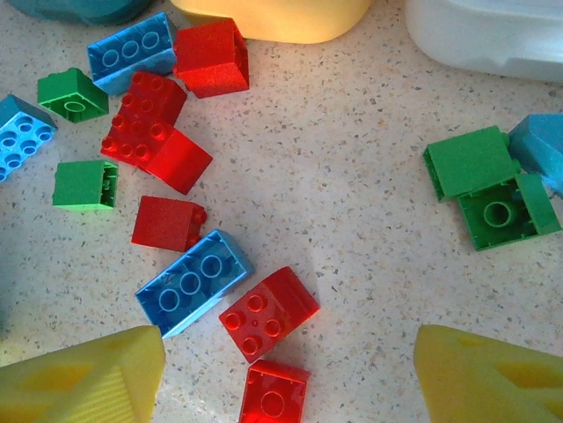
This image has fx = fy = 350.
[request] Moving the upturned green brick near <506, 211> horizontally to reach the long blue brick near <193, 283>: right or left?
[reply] Left
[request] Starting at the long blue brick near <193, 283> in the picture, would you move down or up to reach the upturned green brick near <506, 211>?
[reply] Up
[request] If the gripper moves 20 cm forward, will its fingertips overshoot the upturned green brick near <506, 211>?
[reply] Yep
